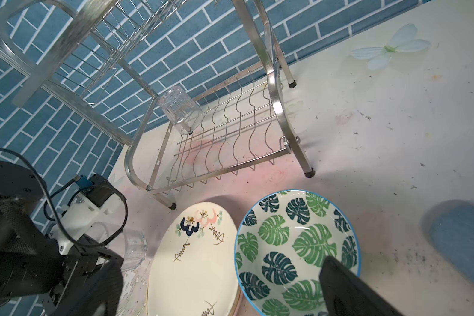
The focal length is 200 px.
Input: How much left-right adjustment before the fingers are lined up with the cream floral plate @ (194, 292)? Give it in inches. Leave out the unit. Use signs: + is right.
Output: -1.4
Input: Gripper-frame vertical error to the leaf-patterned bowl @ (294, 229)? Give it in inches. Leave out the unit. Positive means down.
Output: 4.3
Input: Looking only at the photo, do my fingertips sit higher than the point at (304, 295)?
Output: yes
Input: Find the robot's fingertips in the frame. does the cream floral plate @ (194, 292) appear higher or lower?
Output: lower
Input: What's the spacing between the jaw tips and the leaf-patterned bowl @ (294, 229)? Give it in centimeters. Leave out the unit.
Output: 19.2
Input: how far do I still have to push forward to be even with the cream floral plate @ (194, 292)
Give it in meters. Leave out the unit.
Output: 0.127
